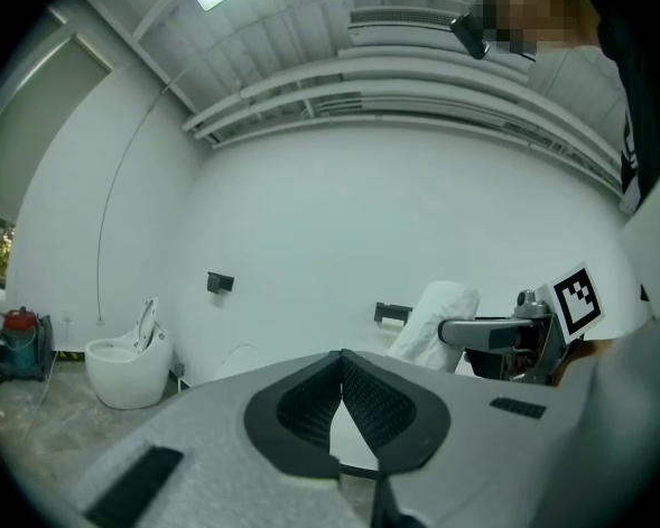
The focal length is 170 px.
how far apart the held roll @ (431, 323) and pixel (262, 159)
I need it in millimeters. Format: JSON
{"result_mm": 1706}
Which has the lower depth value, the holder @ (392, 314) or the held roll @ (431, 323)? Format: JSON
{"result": "held roll"}
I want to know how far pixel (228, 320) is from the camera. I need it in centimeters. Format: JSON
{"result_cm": 102.9}
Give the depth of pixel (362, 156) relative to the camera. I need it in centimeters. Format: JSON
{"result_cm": 109.2}
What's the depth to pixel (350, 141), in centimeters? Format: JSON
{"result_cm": 115.5}
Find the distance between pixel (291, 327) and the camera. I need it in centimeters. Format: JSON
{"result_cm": 91.3}
